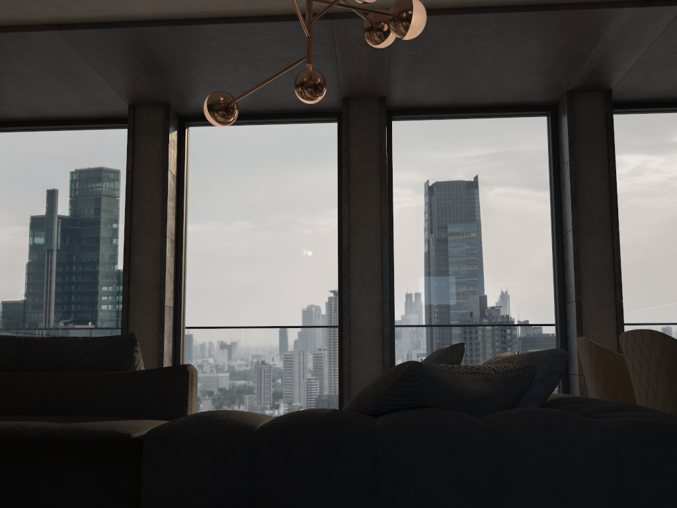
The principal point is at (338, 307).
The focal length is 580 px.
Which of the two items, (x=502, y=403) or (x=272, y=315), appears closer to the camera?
(x=502, y=403)

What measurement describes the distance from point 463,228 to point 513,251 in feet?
1.58

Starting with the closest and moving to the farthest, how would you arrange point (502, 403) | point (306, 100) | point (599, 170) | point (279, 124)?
point (502, 403)
point (306, 100)
point (599, 170)
point (279, 124)

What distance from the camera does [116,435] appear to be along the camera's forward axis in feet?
3.47

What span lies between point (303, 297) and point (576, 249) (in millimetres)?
2356

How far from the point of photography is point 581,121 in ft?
16.3

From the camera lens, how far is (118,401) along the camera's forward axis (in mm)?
1283

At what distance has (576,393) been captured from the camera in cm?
478

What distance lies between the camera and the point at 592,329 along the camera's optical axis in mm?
4798

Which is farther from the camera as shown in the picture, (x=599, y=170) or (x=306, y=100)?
(x=599, y=170)

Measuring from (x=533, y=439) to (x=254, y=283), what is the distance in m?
4.43

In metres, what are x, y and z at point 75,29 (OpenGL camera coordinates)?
(-1.82, 1.93, -4.04)

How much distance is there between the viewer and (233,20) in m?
3.98

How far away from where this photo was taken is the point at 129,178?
16.9 feet

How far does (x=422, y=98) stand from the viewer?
16.8 feet

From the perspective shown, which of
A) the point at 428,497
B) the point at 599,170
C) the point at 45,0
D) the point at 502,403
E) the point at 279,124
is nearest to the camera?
the point at 428,497

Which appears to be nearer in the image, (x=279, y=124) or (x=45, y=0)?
(x=45, y=0)

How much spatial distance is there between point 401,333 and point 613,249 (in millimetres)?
1888

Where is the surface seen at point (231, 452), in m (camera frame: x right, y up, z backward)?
(-0.19, -0.26, -1.03)

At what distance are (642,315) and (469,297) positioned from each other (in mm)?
1485

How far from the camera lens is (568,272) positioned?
496 cm

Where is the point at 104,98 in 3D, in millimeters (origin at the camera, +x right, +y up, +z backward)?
(-2033, 1820, -5079)

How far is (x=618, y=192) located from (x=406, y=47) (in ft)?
7.67
